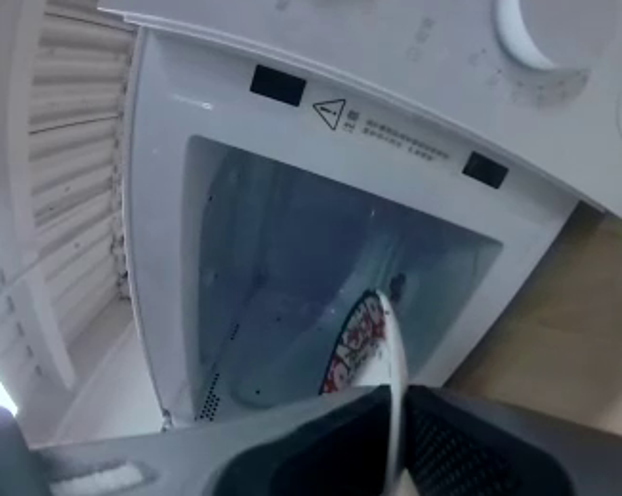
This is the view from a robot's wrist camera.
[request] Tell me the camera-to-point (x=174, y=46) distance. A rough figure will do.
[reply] 108 millimeters
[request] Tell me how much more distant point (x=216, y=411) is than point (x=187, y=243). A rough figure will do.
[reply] 110 millimeters
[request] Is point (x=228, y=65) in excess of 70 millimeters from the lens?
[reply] yes
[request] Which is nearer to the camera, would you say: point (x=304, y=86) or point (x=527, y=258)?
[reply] point (x=304, y=86)
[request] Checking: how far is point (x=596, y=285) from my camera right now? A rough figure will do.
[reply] 107 millimeters
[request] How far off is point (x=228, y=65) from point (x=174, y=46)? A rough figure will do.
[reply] 26 millimeters
